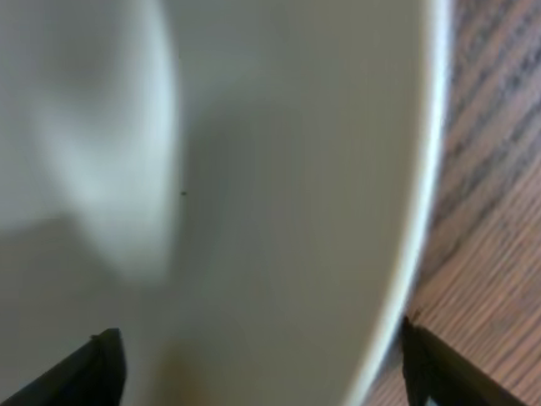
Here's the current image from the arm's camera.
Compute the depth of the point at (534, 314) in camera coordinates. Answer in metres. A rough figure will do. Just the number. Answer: 0.09
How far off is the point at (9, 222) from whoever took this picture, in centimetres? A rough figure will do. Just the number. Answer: 10
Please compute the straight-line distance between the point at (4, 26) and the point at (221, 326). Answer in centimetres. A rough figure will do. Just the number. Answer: 8
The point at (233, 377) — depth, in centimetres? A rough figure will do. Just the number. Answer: 11
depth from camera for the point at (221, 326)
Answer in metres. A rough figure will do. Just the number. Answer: 0.10
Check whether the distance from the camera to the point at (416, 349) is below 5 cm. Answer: no
